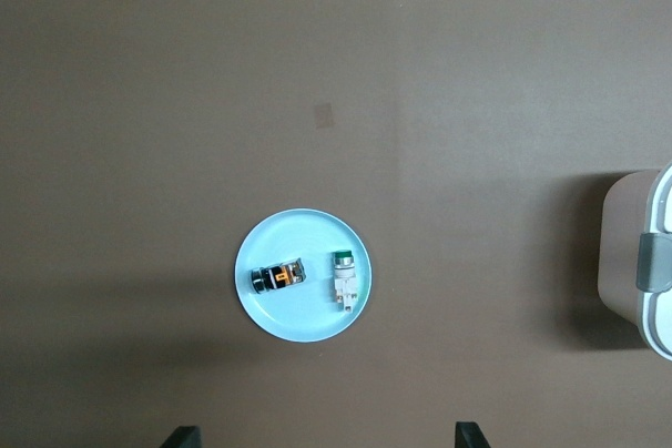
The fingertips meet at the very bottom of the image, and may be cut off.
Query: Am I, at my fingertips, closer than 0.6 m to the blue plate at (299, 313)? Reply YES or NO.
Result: YES
